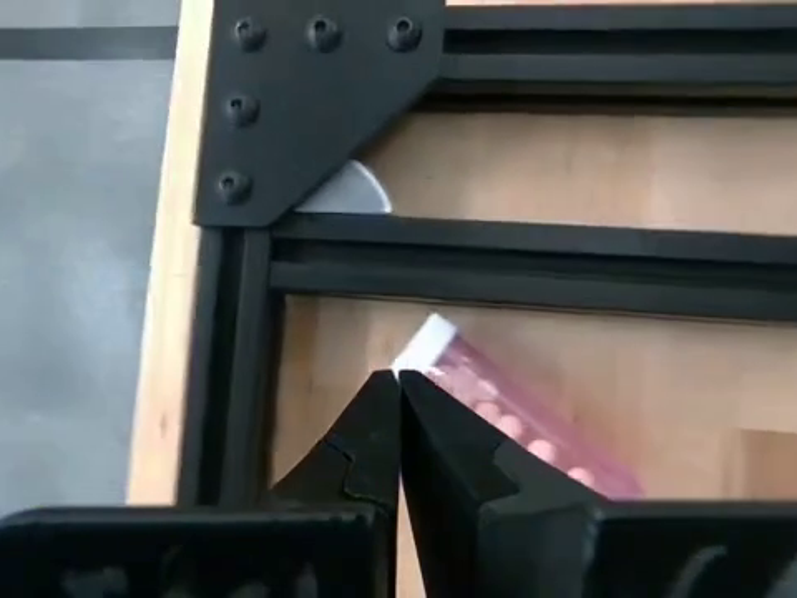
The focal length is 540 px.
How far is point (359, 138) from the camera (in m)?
0.132
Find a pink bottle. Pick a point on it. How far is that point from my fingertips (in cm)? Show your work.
Where the fingertips would meet: pixel (403, 390), depth ~ 10.9 cm
Pink bottle: pixel (439, 354), depth ~ 14.0 cm
Ahead = object depth - fingertip depth = 14.0 - 10.9 = 3.1 cm
Right of the fingertips ~ 1.2 cm
Down from the fingertips ~ -0.4 cm
Total distance = sqrt(ahead**2 + right**2 + down**2) = sqrt(3.1**2 + 1.2**2 + (-0.4)**2) = 3.3 cm
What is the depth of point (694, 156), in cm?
14.3
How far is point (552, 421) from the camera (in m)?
0.142
